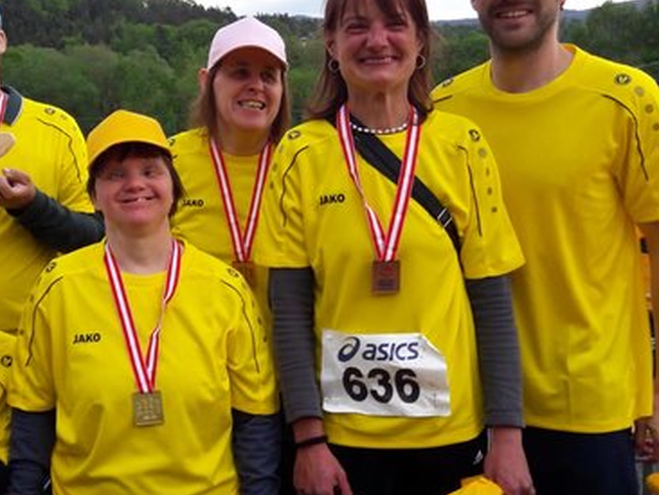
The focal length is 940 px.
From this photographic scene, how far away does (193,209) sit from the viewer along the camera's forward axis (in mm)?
2555

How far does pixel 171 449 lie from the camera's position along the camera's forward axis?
74.8 inches

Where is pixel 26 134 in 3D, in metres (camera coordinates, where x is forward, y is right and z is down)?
(2.49, -0.82, -0.31)

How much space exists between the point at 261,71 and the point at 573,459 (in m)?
1.26

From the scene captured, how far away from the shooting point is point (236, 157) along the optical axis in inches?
101

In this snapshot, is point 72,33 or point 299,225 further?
point 72,33

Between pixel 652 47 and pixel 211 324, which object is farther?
pixel 652 47

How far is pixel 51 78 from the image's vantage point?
12814 millimetres

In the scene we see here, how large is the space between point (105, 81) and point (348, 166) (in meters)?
11.6

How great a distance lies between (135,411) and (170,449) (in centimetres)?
11

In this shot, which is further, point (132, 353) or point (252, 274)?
point (252, 274)

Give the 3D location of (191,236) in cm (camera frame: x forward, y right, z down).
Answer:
(254, -38, -3)

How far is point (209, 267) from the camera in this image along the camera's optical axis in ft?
6.76

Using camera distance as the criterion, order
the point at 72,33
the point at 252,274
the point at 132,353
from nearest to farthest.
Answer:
the point at 132,353, the point at 252,274, the point at 72,33

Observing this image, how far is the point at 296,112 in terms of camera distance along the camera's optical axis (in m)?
2.96

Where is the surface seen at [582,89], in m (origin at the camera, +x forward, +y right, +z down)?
(2.08, 0.54, -0.34)

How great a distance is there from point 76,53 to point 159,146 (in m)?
14.2

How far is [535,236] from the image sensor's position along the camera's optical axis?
2.09 metres

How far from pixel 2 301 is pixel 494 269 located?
128cm

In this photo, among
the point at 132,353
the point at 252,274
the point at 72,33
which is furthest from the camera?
the point at 72,33

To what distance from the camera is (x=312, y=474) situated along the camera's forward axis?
1935 millimetres

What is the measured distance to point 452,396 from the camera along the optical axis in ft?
6.29

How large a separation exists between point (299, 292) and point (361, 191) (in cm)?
25
